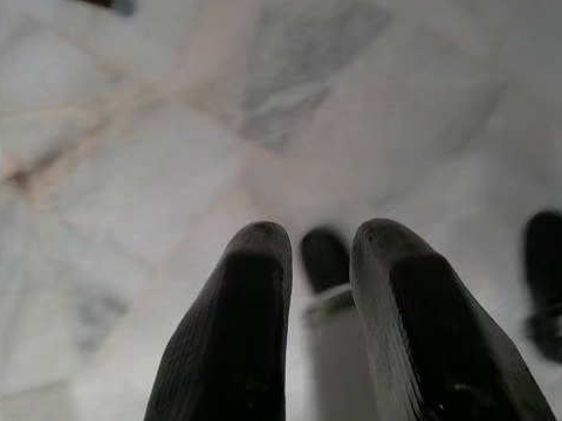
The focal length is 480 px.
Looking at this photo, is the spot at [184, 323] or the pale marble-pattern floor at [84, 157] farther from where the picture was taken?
The pale marble-pattern floor at [84, 157]
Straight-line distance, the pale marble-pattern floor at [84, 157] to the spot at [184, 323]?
28.5 inches
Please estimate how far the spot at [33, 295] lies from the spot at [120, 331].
6.1 inches
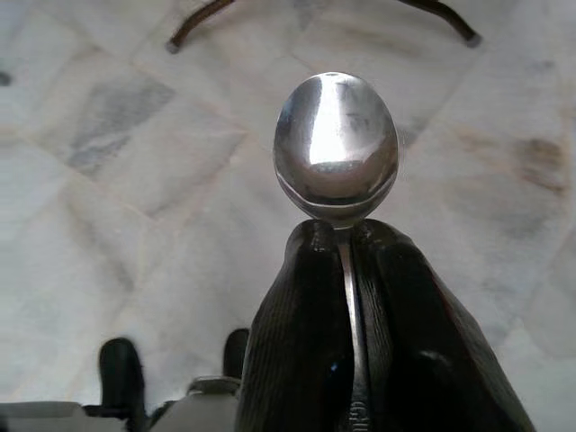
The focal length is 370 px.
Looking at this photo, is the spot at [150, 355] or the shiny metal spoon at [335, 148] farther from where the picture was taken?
The spot at [150, 355]
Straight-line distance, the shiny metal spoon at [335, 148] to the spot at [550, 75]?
38.8 inches
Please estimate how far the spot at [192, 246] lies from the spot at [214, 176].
5.7 inches
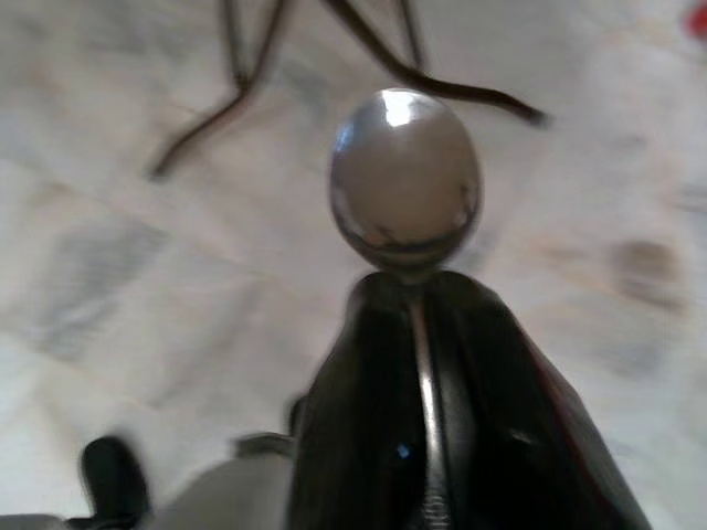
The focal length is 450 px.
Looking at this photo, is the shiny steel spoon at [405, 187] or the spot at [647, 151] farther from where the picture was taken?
The spot at [647, 151]
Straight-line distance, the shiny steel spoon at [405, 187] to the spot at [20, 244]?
36.3 inches
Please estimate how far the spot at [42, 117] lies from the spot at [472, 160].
38.3 inches
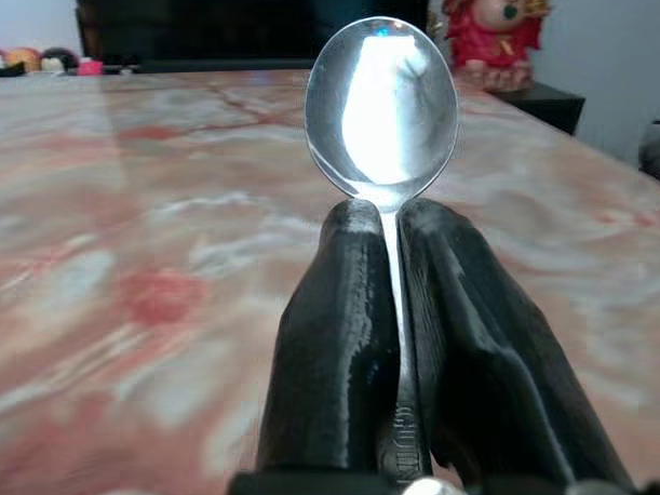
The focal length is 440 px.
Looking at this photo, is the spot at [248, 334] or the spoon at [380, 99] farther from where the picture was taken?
The spot at [248, 334]
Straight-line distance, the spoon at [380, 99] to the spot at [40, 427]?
6.3 inches
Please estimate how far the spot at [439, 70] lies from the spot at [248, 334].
5.3 inches
